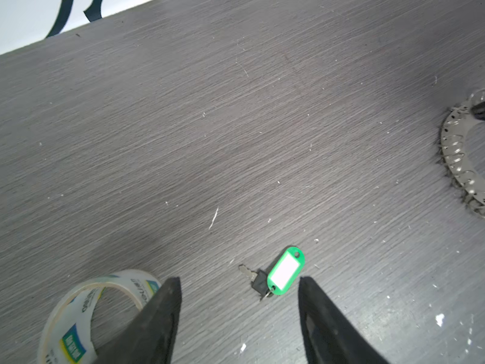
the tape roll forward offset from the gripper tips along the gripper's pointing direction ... 0.030 m
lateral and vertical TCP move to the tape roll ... 0.140 m left, then 0.106 m down
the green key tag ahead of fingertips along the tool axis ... 0.080 m
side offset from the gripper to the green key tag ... 0.049 m right
